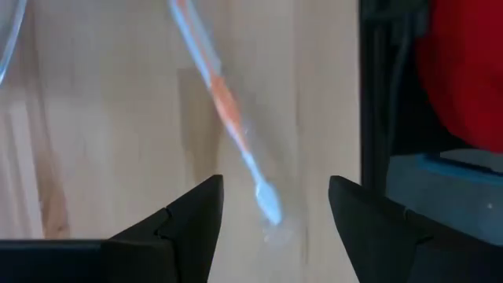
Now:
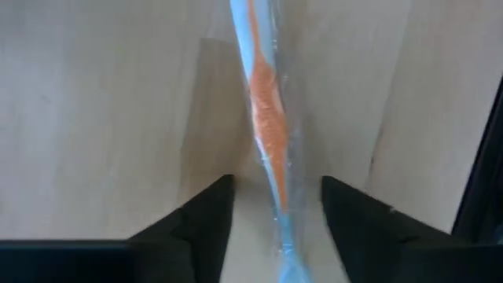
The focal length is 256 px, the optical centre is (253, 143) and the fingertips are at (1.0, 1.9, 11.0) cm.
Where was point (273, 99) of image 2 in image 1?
[226, 93]
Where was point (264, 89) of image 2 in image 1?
[219, 88]
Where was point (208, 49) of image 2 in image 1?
[183, 76]
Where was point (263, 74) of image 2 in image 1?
[216, 80]
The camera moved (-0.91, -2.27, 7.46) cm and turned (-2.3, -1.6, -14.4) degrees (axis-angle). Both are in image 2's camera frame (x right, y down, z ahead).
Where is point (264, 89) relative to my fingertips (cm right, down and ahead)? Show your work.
Same point in image 1: (219, 88)
Lens distortion: small, but the parallax is too slight for a reliable depth
Depth ~ 9.2 cm
Right of the camera = (x - centre x) * depth / focal length = (264 - 253) * 9.2 / 256 = 0.4 cm
Down from the camera = (y - centre y) * depth / focal length = (89 - 143) * 9.2 / 256 = -1.9 cm
From the fingertips = (right, down, depth) - fingertips = (0.4, -1.9, 9.2) - (1.0, 1.9, 11.0) = (-0.6, -3.8, -1.8) cm
If I closed now, would that point be between the fingertips? no
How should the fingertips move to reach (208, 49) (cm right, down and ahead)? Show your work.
Same point in image 1: (183, 76)
Lens distortion: small
With the camera's turn undone = (183, 76) rotated by (2.3, 1.6, 14.4) degrees = (210, 51)
Disparity in x = 210 - 208 = 2 px, too small to triangulate
Depth ~ 9.5 cm
Right of the camera = (x - centre x) * depth / focal length = (208 - 253) * 9.5 / 256 = -1.7 cm
Down from the camera = (y - centre y) * depth / focal length = (49 - 143) * 9.5 / 256 = -3.5 cm
From the fingertips = (right, down, depth) - fingertips = (-1.7, -3.5, 9.5) - (1.0, 1.9, 11.0) = (-2.7, -5.4, -1.5) cm
If I closed now, would that point be between the fingertips? no
